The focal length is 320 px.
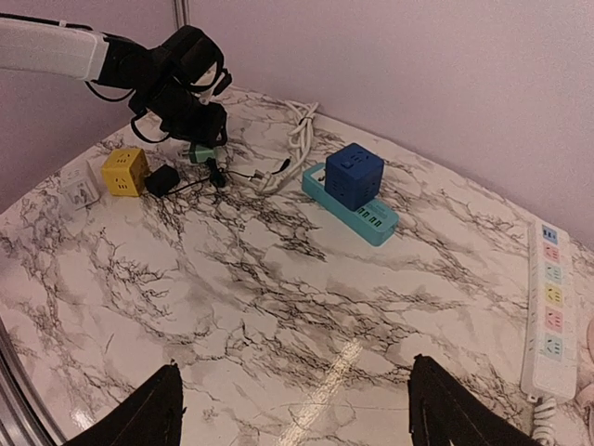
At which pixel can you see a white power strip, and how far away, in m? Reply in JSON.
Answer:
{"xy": [549, 311], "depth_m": 0.321}

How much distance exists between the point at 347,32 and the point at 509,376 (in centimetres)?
60.6

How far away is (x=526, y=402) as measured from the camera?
27.1cm

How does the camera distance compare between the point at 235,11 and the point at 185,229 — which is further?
the point at 235,11

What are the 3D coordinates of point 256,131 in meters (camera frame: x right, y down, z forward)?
(-0.065, -0.177, 0.618)

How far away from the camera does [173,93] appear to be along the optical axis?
0.389 m

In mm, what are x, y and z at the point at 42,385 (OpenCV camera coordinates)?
(-301, 200, 273)

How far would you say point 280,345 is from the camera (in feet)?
1.108

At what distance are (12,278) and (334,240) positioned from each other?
509 millimetres

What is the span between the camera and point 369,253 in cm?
42.4

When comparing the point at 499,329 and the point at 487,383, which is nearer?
the point at 487,383

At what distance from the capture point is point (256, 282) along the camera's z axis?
1.285 feet

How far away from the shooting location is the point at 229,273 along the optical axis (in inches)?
15.70

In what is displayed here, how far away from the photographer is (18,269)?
1.247 feet

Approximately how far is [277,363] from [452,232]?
323 millimetres

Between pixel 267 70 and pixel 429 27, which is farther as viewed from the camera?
pixel 267 70

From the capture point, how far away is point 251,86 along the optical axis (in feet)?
2.415

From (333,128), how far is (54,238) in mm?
559
